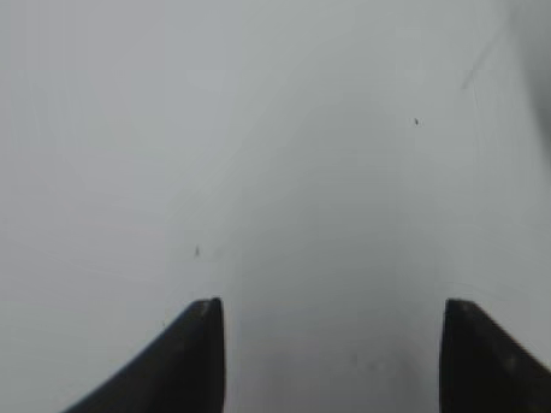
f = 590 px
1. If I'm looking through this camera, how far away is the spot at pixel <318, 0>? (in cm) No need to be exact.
About 28 cm.
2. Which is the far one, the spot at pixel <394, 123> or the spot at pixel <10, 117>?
The spot at pixel <10, 117>.
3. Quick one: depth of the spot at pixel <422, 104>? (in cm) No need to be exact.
About 25 cm.
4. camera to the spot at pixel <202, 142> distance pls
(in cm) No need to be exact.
About 27 cm.
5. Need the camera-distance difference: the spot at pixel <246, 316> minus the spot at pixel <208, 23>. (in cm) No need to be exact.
About -6 cm.
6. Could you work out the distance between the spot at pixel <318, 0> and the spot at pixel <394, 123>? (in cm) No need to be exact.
About 8 cm.
